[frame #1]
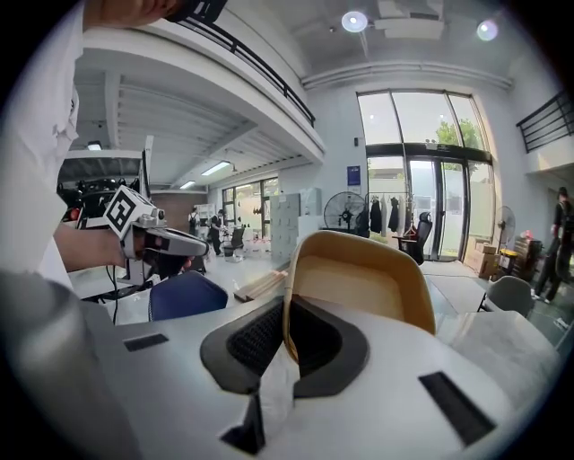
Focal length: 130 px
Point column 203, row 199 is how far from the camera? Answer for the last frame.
5.44m
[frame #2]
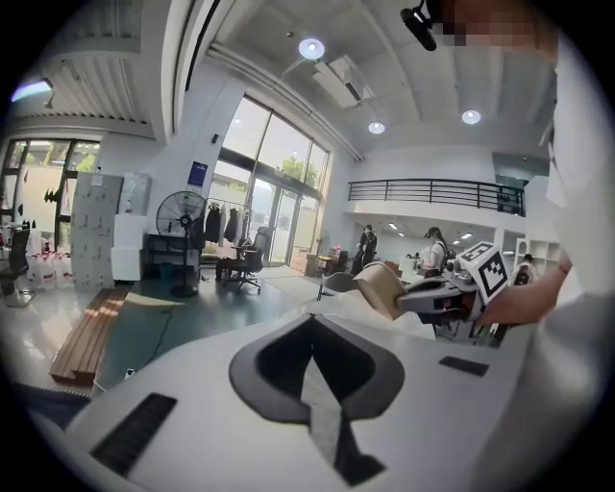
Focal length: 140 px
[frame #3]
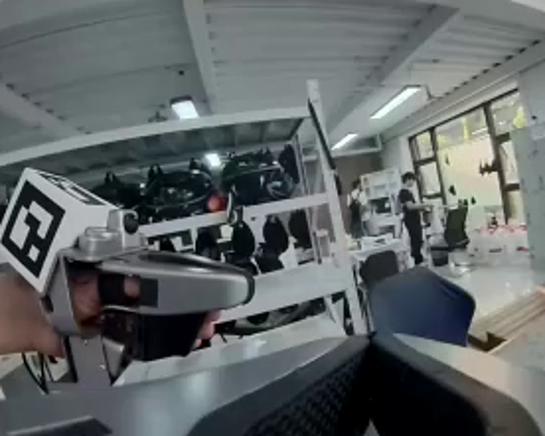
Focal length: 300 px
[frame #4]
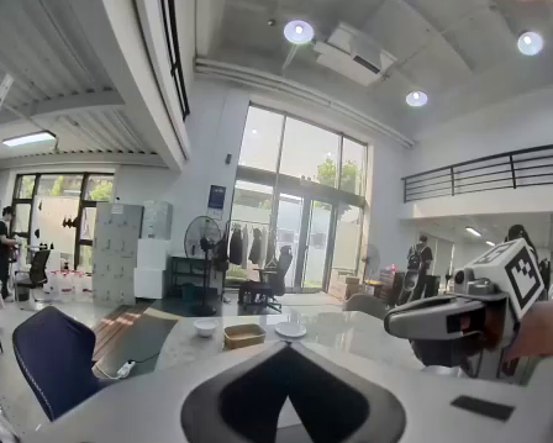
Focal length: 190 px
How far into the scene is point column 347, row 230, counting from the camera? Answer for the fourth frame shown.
4.64m
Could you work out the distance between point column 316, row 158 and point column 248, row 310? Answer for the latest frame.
3.87m
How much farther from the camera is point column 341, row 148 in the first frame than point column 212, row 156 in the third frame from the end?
0.54m
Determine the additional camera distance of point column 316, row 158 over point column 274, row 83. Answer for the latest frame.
0.82m
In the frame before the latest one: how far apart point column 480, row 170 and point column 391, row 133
1.86m
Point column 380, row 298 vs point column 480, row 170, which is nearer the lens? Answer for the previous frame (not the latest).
Point column 380, row 298
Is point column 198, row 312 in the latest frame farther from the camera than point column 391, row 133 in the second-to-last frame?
No
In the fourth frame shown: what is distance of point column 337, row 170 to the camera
4.79m
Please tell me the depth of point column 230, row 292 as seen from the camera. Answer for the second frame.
2.12m
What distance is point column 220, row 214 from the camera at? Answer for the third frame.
1.29m
